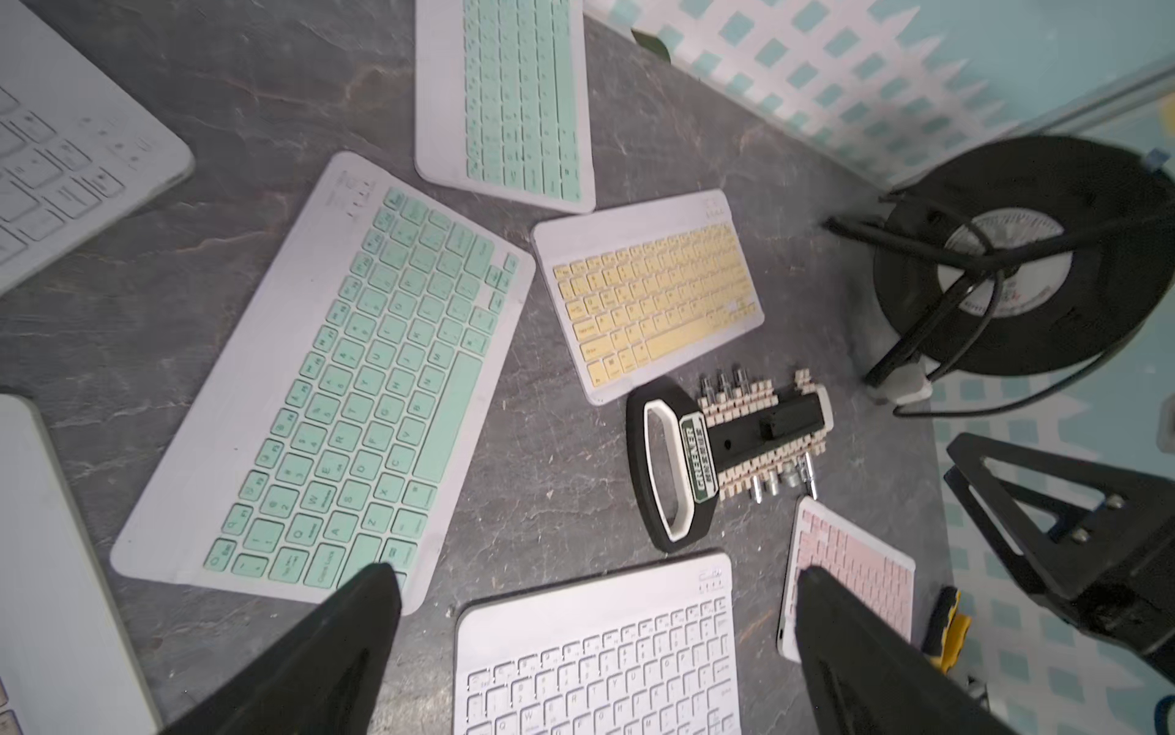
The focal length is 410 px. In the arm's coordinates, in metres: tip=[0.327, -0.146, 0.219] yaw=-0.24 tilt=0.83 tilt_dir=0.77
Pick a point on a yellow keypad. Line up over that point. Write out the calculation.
Yellow keypad: at (650, 297)
Spot straight below the gripper: (436, 500)
Offset right in the image ~ 0.179 m
Offset up in the image ~ 0.160 m
Image right, in the arm's axes = (cos(yaw), sin(yaw)) = (cos(-0.24), sin(-0.24)) = (0.971, -0.238)
Image up, in the arm's axes = (-sin(yaw), cos(yaw)) = (0.238, 0.971)
Move = offset right * image right + offset up * image up = 0.179 * (0.971, -0.238) + 0.160 * (0.238, 0.971) = (0.212, 0.113) m
Target = tip + move = (0.327, -0.146) + (0.212, 0.113) = (0.539, -0.033) m
Distance to move = sqrt(0.212**2 + 0.113**2) = 0.240 m
Lined up already (within 0.02 m)? 0.240 >= 0.02, so no
